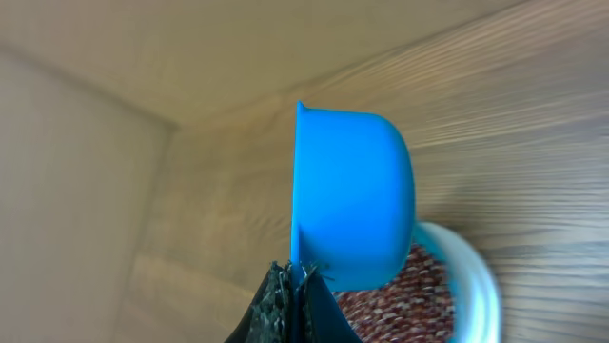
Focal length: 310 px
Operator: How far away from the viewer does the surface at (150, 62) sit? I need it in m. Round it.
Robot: 0.63 meters
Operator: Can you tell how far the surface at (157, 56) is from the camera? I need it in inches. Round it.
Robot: 24 inches
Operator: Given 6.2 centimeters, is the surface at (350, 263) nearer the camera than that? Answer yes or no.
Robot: no
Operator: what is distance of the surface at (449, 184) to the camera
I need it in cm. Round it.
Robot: 34 centimeters
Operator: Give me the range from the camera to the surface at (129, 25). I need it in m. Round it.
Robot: 0.52 meters
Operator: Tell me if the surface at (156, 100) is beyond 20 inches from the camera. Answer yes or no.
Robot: yes
